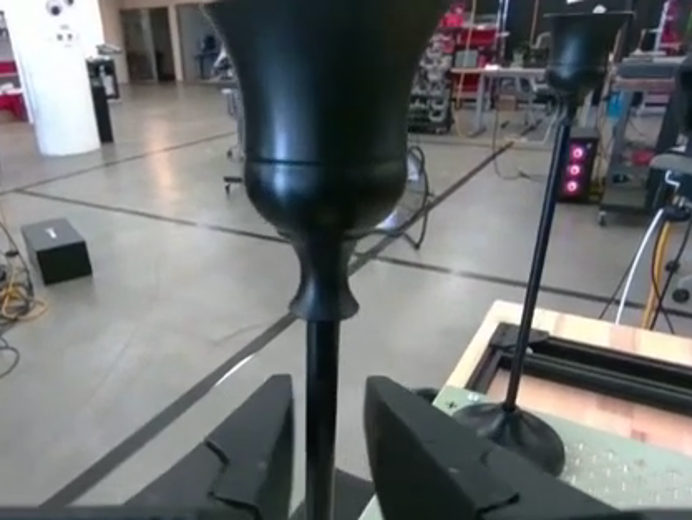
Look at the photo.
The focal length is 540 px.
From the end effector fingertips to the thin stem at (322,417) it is 1 cm.
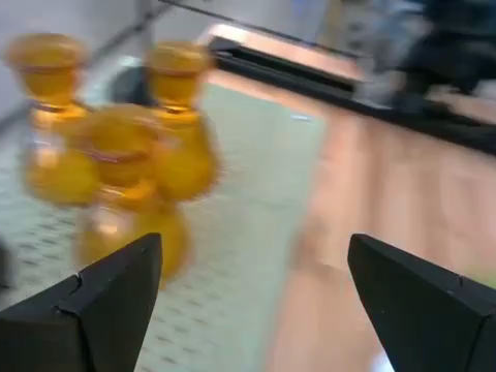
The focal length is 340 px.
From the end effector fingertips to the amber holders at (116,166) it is 7 cm.
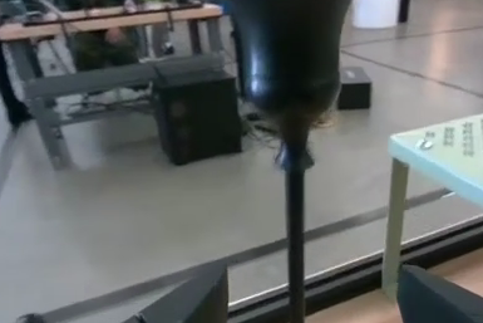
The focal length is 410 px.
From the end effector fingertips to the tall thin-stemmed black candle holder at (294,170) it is 3 cm.
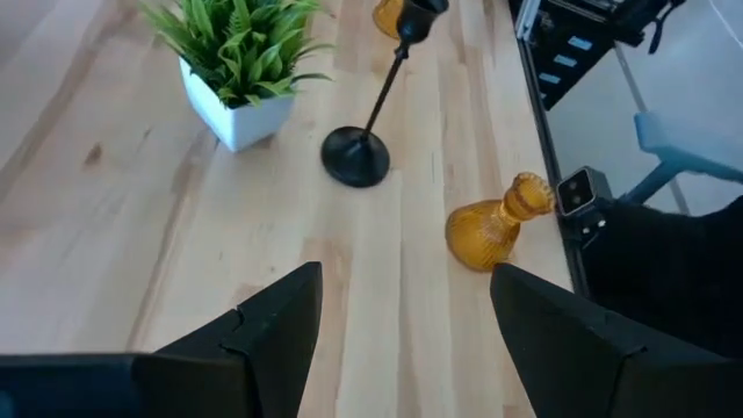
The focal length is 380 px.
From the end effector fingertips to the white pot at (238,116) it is 22 cm.
